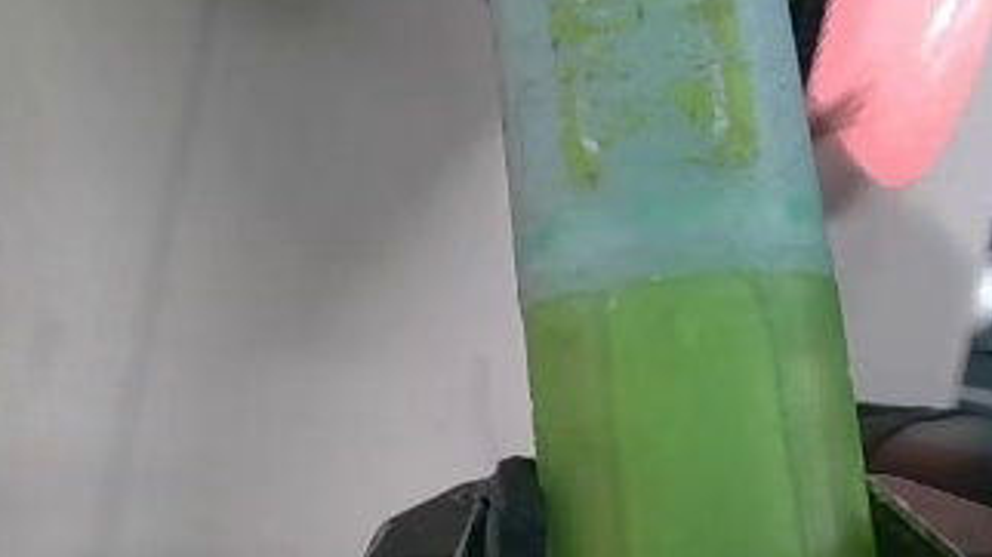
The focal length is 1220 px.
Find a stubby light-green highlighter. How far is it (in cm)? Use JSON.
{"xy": [682, 318], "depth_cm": 9.1}
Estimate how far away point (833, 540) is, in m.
0.087
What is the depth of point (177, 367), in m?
0.235
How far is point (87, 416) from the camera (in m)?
0.221
